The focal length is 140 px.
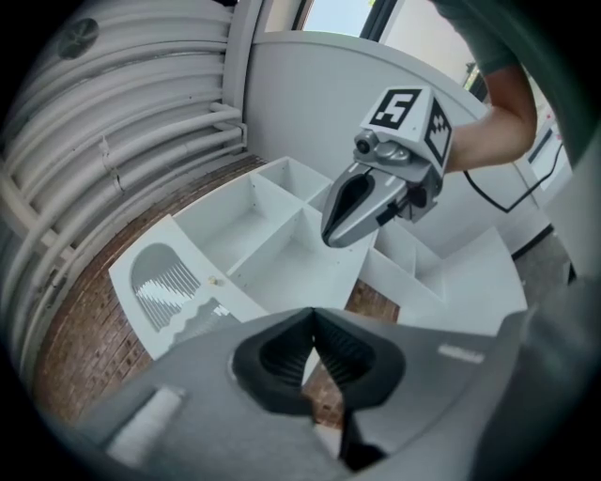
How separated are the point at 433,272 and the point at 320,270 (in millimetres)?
752

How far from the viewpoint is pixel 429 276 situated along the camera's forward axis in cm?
73.2

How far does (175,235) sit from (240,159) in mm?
1303

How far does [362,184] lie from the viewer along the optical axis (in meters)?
0.165

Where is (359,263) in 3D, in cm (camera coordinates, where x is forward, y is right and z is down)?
(54.7, 22.2, 10.0)

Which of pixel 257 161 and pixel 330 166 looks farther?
pixel 257 161

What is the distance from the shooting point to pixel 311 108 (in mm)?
846

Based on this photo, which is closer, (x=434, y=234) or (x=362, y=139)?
(x=362, y=139)

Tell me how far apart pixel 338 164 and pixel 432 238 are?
927 mm

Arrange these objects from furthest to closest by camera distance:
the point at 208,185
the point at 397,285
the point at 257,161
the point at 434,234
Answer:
1. the point at 257,161
2. the point at 208,185
3. the point at 434,234
4. the point at 397,285

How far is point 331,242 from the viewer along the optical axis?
5.90 inches

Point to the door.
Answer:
(178, 291)

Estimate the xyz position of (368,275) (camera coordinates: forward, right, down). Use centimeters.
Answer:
(75.1, 36.5, 21.0)

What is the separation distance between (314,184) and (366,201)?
32.33 inches

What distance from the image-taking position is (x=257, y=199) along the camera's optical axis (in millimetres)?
781

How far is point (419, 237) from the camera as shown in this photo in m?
0.933

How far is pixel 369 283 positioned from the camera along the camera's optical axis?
0.791 m

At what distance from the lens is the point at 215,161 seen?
48.30 inches
